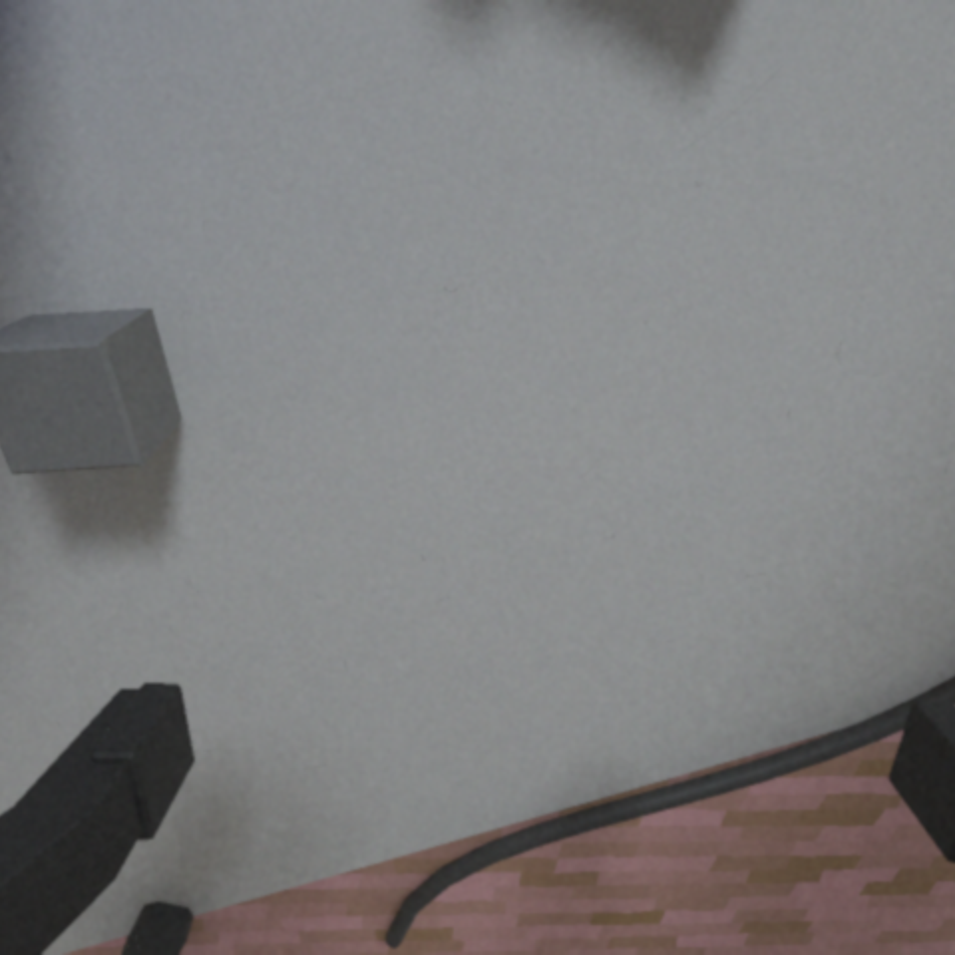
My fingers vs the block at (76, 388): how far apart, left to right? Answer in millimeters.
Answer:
Roughly 81 millimeters to the left for the block at (76, 388).
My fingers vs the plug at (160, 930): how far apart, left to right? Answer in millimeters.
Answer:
Roughly 117 millimeters to the left for the plug at (160, 930).
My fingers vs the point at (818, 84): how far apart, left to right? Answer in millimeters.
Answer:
Roughly 53 millimeters to the right for the point at (818, 84).
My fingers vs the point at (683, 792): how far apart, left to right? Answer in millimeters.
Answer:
Roughly 57 millimeters to the right for the point at (683, 792).
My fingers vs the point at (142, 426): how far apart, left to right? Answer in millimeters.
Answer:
Roughly 74 millimeters to the left for the point at (142, 426).
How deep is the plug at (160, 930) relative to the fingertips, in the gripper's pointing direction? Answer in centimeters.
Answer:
Approximately 6.8 centimeters.
